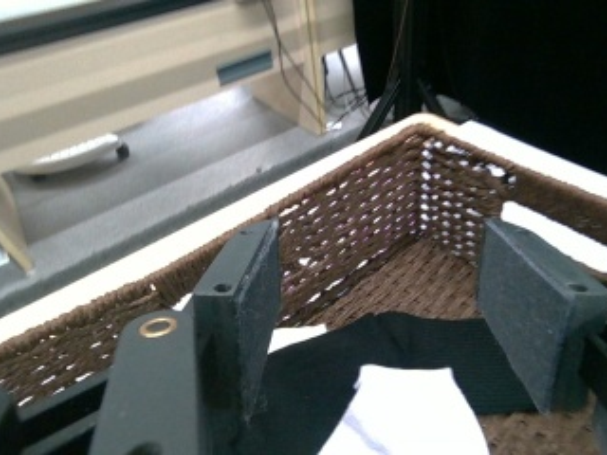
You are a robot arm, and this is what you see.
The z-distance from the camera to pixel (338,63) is 174 centimeters.
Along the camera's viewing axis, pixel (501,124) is 134 centimeters out.
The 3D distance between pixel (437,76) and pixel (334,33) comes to 42 centimeters.
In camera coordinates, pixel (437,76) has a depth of 150 centimeters.
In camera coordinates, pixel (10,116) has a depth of 116 centimeters.
